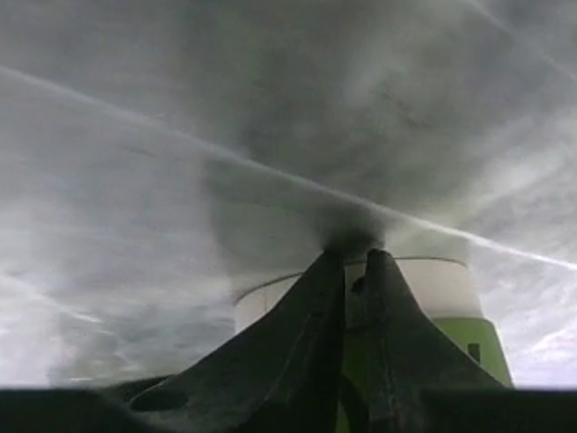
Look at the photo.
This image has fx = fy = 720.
What distance separates the surface at [420, 218] from the camera (centimetres)? No need to be exact. Reply in plain English.
Answer: From the lens, the surface at [420, 218] is about 13 centimetres away.
Tell me the distance from the viewpoint to the surface at [424, 307]. [centimetres] No need to be exact. Reply in plain English.
Answer: The distance between the lens and the surface at [424, 307] is 16 centimetres.
Depth estimate for the surface at [185, 99], please. [centimetres] No need to be exact. Reply in plain English.
Answer: Relative to the camera, the surface at [185, 99] sits at a depth of 8 centimetres.
Does the camera see the surface at [28, 413] from a shorter distance than the surface at [541, 97]? Return a boolean.
Answer: true
Depth estimate for the surface at [333, 373], please. [centimetres] No need to be exact. Reply in plain English.
Answer: The surface at [333, 373] is at a depth of 8 centimetres.
Can you estimate how far the surface at [185, 99] is from the surface at [28, 413] (centimetres)? No need to be exact. Reply in plain English.
Answer: A straight line from the surface at [28, 413] to the surface at [185, 99] would be 5 centimetres long.
Need depth of the surface at [437, 243] from the camera. [centimetres] No need to be exact. Reply in plain English.
Answer: In camera coordinates, the surface at [437, 243] has a depth of 15 centimetres.
